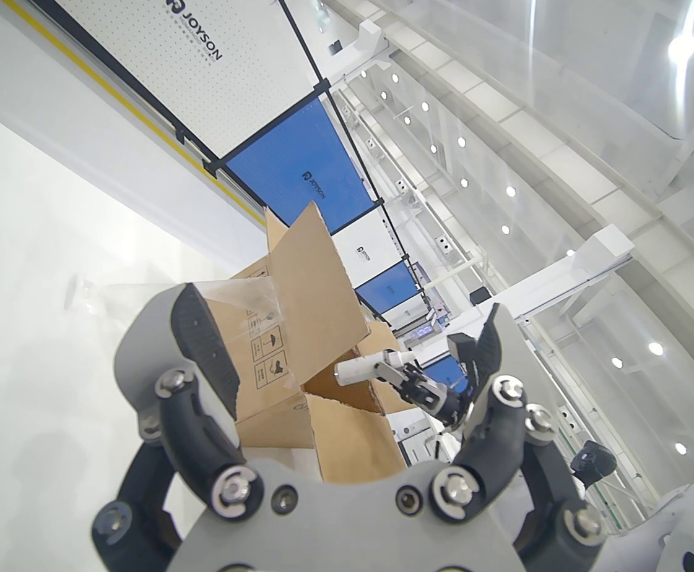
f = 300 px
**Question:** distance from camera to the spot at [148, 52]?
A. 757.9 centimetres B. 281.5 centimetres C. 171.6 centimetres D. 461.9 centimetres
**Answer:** C

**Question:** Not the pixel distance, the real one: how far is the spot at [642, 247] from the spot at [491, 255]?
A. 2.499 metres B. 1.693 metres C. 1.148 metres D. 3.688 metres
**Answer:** D

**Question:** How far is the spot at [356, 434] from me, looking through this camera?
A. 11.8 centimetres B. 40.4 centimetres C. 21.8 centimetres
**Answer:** B

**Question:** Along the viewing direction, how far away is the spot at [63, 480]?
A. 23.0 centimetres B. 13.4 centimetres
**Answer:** A

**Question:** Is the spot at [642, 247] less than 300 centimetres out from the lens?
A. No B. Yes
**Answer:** A

